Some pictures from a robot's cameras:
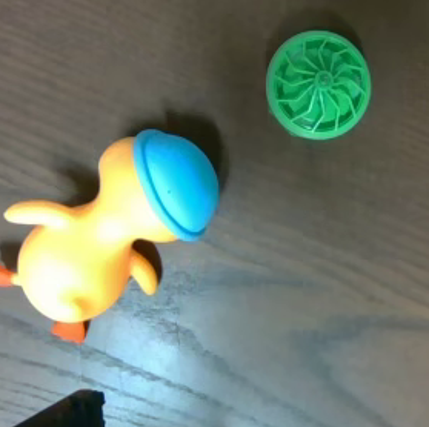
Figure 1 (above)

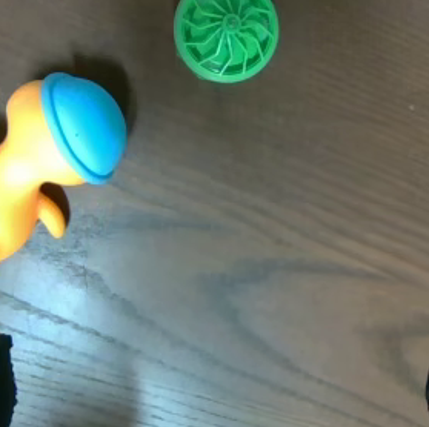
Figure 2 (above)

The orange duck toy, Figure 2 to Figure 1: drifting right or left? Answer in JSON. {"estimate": "right"}
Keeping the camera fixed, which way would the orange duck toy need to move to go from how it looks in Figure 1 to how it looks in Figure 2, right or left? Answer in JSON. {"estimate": "left"}
